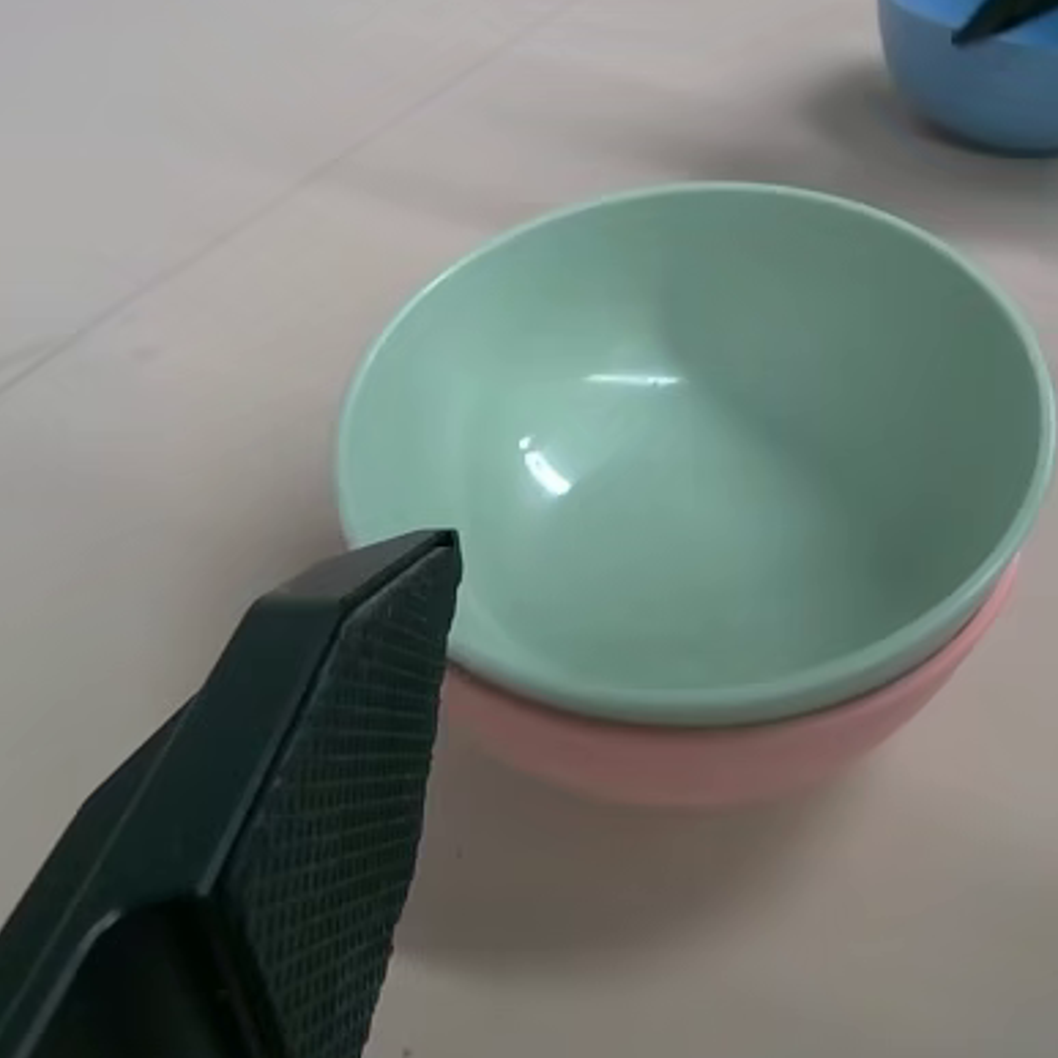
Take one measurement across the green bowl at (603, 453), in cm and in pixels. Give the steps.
Actual span: about 13.3 cm
Opposite edges: (337, 453), (1051, 453)
Span in the image = 1051 - 337 = 714 px
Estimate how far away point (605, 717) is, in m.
0.165
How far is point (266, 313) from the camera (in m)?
0.348
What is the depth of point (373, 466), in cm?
21.2
